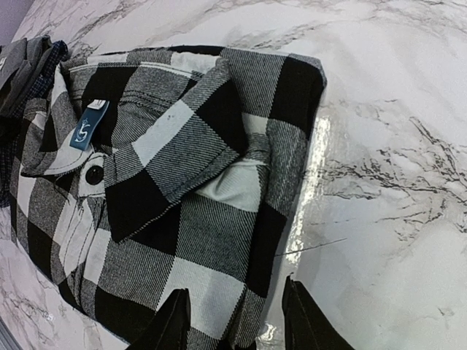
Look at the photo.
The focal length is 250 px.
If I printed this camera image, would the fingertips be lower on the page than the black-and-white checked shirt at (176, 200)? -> Yep.
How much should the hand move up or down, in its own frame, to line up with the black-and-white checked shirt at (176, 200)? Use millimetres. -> Up: 28 millimetres.
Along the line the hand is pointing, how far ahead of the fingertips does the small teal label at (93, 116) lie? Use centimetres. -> 8.3 centimetres.
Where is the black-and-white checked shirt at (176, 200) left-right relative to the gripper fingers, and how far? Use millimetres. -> Left: 24 millimetres.
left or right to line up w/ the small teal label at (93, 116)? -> Left.
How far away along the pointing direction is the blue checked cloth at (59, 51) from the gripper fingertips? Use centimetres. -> 21.3 centimetres.
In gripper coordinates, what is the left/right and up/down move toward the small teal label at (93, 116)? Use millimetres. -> Left: 86 millimetres, up: 58 millimetres.
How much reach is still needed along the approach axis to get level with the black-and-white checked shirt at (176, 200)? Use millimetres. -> 34 millimetres.
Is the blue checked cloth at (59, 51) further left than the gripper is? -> Yep.
